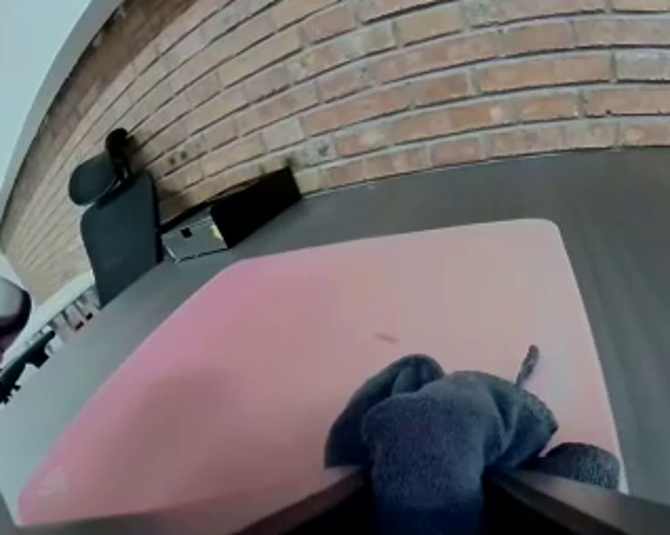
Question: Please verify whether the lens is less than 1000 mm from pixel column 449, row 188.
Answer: Yes.

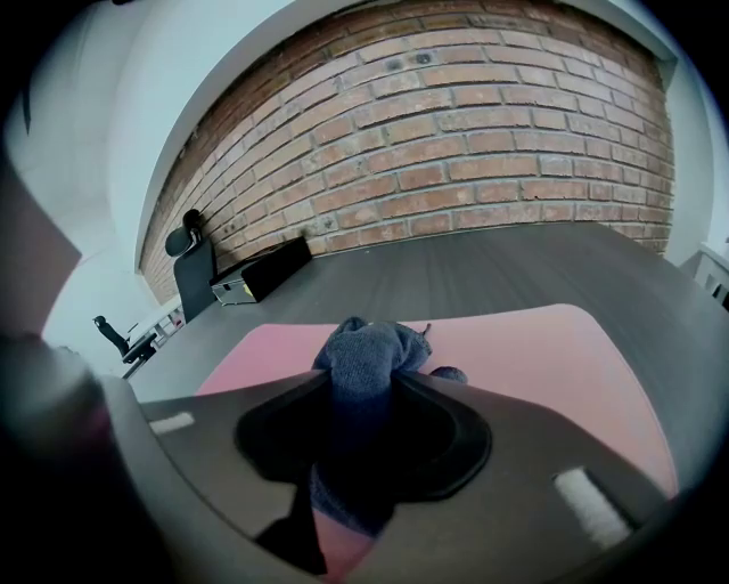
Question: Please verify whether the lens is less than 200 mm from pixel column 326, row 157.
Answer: No.

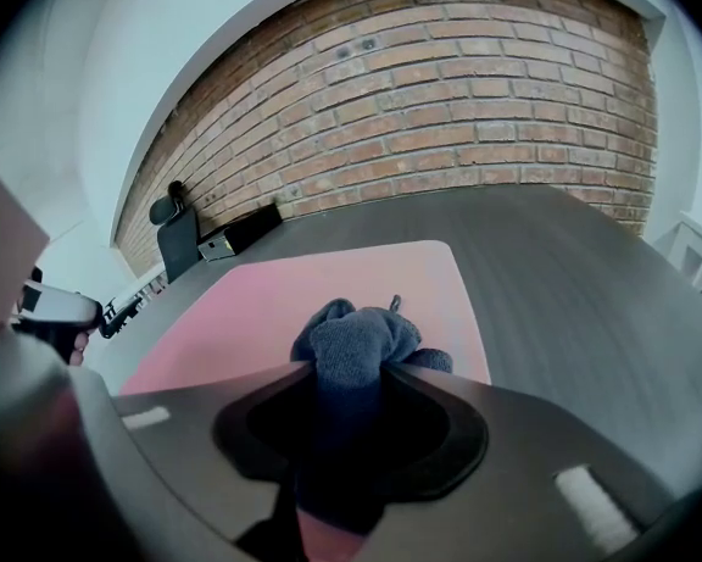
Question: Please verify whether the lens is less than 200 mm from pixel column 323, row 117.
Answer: No.

